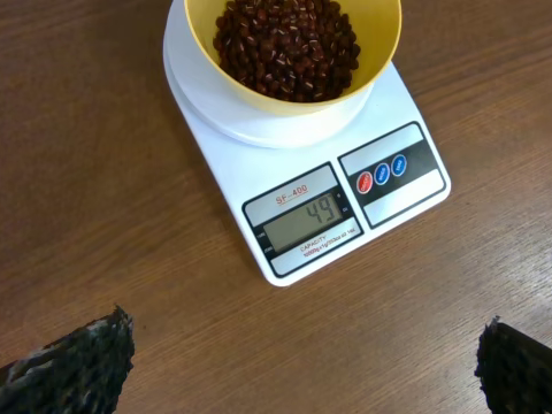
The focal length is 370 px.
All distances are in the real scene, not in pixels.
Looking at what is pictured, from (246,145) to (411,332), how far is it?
7.00 inches

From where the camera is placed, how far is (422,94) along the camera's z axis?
0.291 metres

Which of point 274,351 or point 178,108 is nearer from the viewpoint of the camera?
point 274,351

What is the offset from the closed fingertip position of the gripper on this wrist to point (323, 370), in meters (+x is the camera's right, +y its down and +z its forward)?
(0.025, 0.080, 0.162)

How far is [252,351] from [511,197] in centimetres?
23.3

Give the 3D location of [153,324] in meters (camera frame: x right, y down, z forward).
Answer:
(-0.080, 0.078, 0.255)

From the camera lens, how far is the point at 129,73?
27.9 cm

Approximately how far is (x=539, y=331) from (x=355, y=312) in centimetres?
14.9

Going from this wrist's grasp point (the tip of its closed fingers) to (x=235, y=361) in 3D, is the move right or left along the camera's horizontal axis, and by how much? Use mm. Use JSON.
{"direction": "left", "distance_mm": 35}

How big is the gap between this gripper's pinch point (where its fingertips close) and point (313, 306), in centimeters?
17.2

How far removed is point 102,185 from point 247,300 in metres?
0.126

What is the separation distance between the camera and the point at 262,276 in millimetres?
263

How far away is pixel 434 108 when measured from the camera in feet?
0.951

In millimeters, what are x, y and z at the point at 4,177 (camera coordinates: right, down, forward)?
(-179, -19, 263)

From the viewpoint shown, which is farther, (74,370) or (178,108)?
(178,108)

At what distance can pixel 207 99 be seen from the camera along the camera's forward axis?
241 mm

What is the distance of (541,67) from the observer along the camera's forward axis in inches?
11.91

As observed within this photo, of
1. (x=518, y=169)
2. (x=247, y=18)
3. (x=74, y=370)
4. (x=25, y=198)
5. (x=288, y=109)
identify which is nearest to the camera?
(x=74, y=370)

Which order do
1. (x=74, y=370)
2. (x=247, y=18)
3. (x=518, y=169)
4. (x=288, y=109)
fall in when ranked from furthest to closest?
(x=518, y=169) > (x=247, y=18) > (x=288, y=109) > (x=74, y=370)

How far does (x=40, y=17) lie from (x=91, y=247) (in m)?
0.169

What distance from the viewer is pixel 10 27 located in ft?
0.913

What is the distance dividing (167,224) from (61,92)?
0.390 feet

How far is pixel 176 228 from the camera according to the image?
26.5 cm

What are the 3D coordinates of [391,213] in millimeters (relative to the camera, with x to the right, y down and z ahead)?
(82, 4, 259)

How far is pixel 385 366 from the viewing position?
0.259 m

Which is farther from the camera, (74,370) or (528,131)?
(528,131)

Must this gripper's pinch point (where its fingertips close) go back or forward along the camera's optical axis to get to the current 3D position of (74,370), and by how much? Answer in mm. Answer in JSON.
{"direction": "back", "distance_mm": 18}
